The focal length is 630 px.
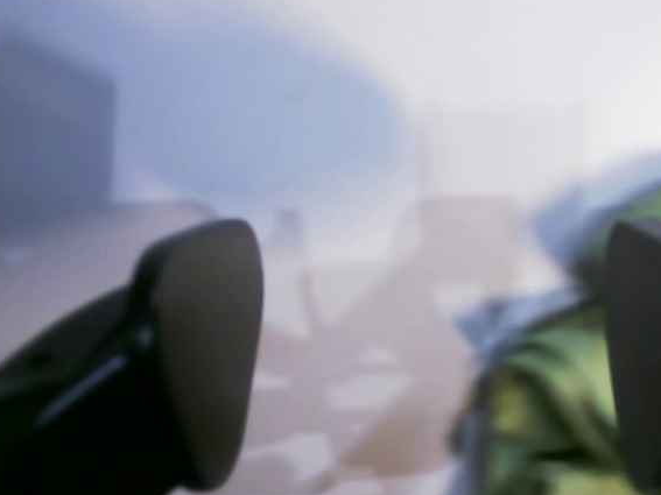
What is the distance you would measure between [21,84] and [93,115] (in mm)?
14

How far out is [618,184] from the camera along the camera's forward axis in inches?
5.97

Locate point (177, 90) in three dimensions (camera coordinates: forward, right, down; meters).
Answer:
(0.143, -0.030, -0.032)

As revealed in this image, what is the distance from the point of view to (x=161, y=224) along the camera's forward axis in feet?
0.50

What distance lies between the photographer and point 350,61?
14.2 centimetres

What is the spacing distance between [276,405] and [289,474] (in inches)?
0.90

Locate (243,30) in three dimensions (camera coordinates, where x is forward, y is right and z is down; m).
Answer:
(0.139, -0.017, -0.044)

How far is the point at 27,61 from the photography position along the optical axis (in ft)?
0.46

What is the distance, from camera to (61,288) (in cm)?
15.5

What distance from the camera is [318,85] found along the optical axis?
5.63 inches

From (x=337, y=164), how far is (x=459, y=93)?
1.26 inches

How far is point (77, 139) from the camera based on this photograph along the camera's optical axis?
0.14m

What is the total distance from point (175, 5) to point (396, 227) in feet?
0.21

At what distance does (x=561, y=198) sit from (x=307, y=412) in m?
0.09

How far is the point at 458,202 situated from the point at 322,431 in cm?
7.2

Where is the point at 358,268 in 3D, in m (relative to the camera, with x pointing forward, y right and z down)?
(0.156, 0.007, 0.005)

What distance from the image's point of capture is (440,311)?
16.0 centimetres

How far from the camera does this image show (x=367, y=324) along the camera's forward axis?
161mm
